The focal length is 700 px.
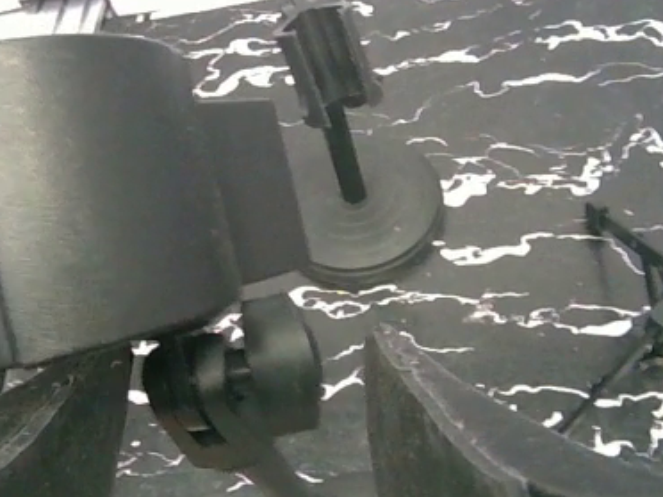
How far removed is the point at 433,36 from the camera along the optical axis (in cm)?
56.7

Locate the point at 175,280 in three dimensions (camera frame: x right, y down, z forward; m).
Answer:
(-0.021, 0.004, 0.095)

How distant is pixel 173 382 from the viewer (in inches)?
5.49

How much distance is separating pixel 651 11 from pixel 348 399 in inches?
14.44

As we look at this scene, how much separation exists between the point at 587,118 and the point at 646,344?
0.588 ft

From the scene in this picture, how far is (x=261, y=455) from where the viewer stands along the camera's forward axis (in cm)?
15.3

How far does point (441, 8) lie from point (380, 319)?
0.285 m

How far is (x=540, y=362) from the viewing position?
0.411m

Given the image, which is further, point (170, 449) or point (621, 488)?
point (170, 449)

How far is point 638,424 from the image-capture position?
38.4cm

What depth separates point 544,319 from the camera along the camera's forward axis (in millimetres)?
424

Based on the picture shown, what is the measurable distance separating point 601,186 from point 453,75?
142mm

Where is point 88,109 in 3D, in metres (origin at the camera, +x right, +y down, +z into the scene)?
(-0.032, -0.018, 0.088)

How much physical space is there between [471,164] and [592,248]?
0.098 metres

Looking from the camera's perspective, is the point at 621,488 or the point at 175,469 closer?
the point at 621,488

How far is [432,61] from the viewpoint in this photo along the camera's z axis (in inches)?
21.76

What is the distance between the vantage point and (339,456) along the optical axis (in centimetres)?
40.0

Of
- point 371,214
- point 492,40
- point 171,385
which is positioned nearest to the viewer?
point 171,385

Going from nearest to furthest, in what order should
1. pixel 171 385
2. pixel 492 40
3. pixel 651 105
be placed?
1. pixel 171 385
2. pixel 651 105
3. pixel 492 40

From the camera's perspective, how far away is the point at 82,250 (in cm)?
8.7

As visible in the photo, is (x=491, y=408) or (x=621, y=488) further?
(x=491, y=408)

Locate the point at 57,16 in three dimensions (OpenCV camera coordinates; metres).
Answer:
(-0.280, -0.238, 0.688)

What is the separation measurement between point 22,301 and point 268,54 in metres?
0.536
